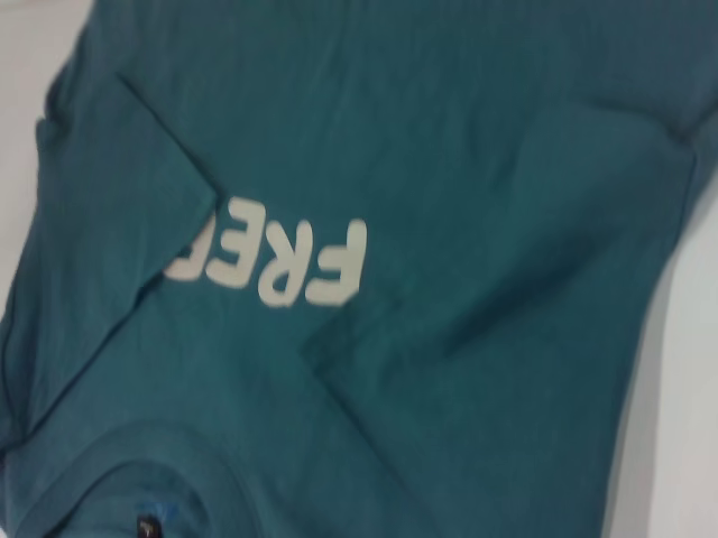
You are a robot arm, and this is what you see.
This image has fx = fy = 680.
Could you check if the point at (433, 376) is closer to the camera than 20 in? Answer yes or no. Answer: yes
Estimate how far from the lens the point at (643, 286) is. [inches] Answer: Depth: 11.4 in.
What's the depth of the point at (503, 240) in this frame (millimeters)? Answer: Its depth is about 331 mm.
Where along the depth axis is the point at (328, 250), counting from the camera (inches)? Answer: Around 15.1 in.
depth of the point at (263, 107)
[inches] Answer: Maybe 17.7 in.
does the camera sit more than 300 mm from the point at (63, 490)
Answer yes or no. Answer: yes
